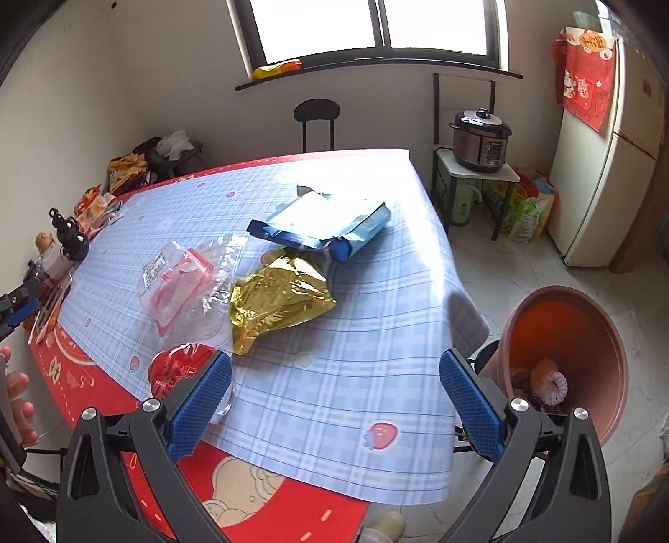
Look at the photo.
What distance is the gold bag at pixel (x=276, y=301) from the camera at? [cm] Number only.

28.0

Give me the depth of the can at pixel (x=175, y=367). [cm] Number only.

23.1

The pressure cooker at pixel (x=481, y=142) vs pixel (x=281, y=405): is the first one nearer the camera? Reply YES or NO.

NO

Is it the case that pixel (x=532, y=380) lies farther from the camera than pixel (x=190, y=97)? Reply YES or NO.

NO

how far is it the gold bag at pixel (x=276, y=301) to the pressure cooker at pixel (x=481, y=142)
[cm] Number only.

109.9

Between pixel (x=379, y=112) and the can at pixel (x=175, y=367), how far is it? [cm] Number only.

142.2

